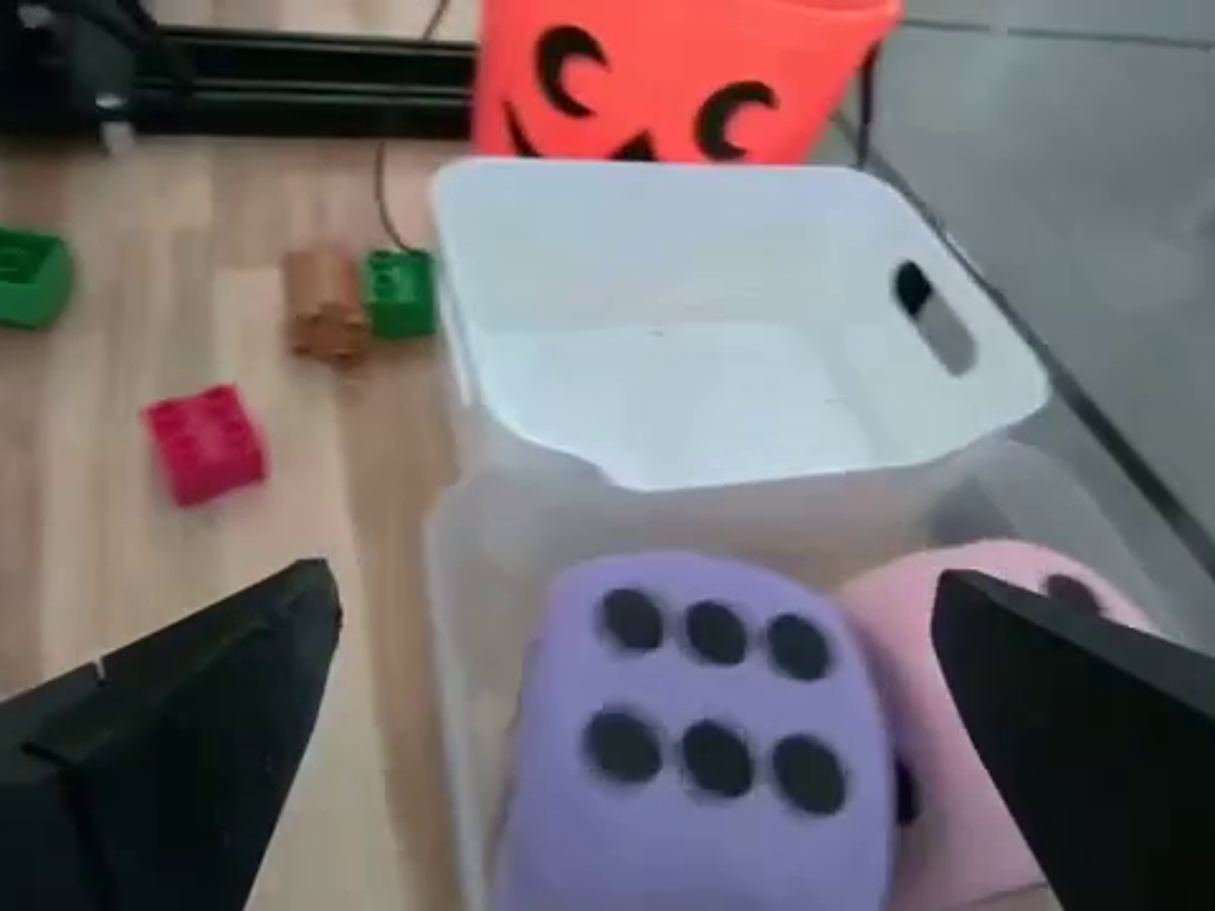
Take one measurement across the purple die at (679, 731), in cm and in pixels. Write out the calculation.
Real span ≈ 8.0 cm
Edge pixels: (515, 731), (884, 731)
Span in the image = 884 - 515 = 369 px
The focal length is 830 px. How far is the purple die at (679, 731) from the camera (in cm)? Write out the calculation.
Distance from the camera = focal length · real span / span in the image = 830 · 8.0 / 369 = 18.0 cm
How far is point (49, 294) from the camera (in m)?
0.313
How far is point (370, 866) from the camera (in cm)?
22.2
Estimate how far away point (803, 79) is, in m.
0.315
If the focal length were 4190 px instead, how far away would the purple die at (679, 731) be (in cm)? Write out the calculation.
Distance from the camera = focal length · real span / span in the image = 4190 · 8.0 / 369 = 90.8 cm
